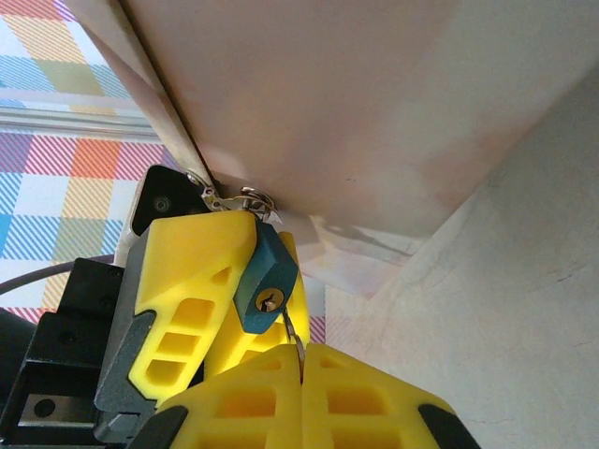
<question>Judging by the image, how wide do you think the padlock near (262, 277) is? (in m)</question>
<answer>0.015m</answer>
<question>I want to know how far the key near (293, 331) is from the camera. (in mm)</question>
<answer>117mm</answer>
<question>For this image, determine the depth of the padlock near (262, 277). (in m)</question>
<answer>0.097m</answer>
